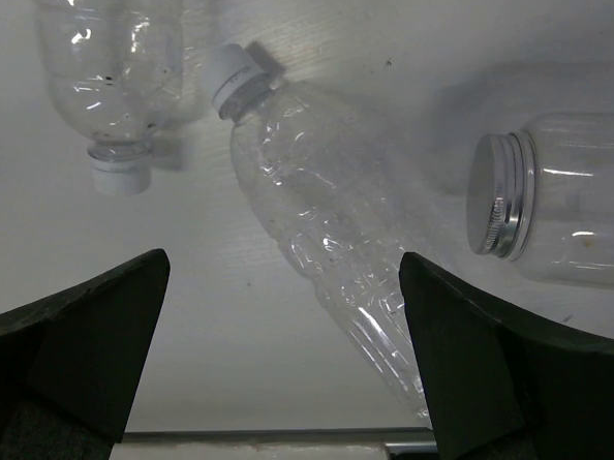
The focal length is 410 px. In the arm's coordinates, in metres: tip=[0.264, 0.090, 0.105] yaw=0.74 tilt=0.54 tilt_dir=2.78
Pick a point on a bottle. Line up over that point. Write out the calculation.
Bottle: at (108, 18)
Going straight down, the gripper lands at: (329, 184)
Gap right in the picture ≈ -0.098 m
Gap up in the picture ≈ 0.085 m
Picture right, in the arm's axes = (cos(yaw), sin(yaw)) = (cos(0.74), sin(0.74)) = (0.738, 0.674)
Picture up, in the arm's axes = (-sin(yaw), cos(yaw)) = (-0.674, 0.738)
Move = gap right · picture right + gap up · picture up = -0.098 · (0.738, 0.674) + 0.085 · (-0.674, 0.738) = (-0.130, -0.003) m
Goal = tip + move = (0.264, 0.090) + (-0.130, -0.003) = (0.134, 0.087) m
Distance to move = √((-0.130)² + (-0.003)²) = 0.130 m
Lined up before the move (within 0.02 m)? 0.130 ≥ 0.02, so no
